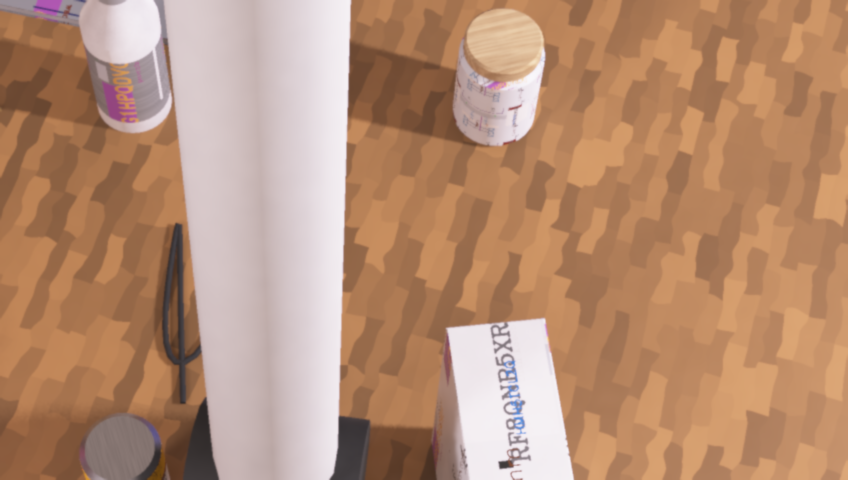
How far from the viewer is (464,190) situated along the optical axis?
138.0 cm

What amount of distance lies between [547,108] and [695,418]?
0.290 meters

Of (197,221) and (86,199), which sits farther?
(86,199)

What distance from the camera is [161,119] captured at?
1.394 m

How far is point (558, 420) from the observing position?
3.541 feet

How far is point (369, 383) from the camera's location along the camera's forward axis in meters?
1.297

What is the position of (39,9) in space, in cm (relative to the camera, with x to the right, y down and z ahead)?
(-31.7, -19.0, 143.2)

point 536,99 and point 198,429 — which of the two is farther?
point 536,99

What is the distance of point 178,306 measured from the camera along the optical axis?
131.6 cm

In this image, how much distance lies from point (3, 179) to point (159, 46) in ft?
0.555

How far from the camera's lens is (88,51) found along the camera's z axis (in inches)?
51.57

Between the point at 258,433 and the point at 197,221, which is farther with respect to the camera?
the point at 258,433

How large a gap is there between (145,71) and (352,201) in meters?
0.190

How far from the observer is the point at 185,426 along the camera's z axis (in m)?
1.275

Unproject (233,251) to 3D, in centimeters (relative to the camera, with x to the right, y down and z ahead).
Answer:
(-8.8, 0.5, 79.9)

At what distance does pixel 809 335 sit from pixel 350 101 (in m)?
0.410

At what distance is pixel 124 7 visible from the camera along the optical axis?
4.173 feet
